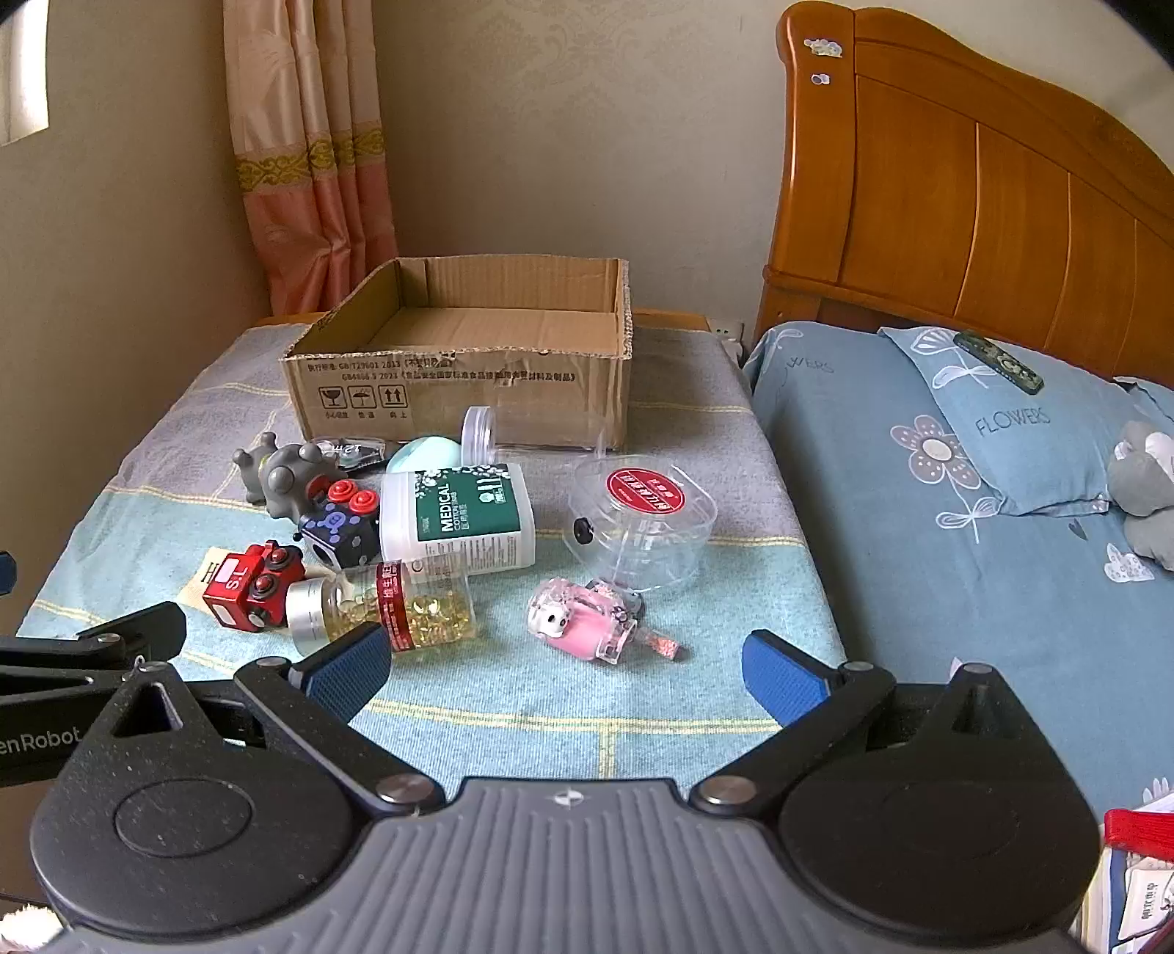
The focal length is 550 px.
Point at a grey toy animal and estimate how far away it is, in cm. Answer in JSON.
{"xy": [283, 478], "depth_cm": 30.9}
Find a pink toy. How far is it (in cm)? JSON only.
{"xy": [588, 621], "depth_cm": 26.4}
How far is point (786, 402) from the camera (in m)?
0.721
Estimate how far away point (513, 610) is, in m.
0.294
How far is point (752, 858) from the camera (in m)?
0.044
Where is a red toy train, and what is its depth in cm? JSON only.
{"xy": [246, 591], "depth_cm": 26.1}
